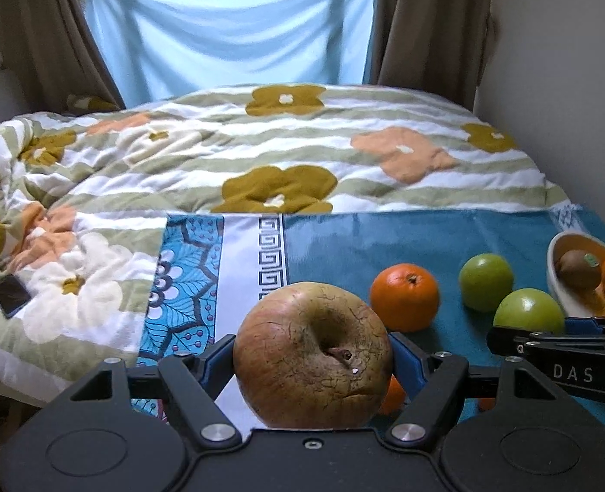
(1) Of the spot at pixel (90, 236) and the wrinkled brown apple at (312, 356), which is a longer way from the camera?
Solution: the spot at pixel (90, 236)
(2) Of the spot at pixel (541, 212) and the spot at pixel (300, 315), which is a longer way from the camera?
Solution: the spot at pixel (541, 212)
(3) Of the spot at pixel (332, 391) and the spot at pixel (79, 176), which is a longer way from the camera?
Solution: the spot at pixel (79, 176)
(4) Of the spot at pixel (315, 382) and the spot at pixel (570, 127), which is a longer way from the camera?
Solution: the spot at pixel (570, 127)
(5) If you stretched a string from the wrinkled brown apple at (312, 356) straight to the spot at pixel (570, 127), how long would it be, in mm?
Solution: about 1204 millimeters
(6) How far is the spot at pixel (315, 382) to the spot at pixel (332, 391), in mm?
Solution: about 7 millimeters
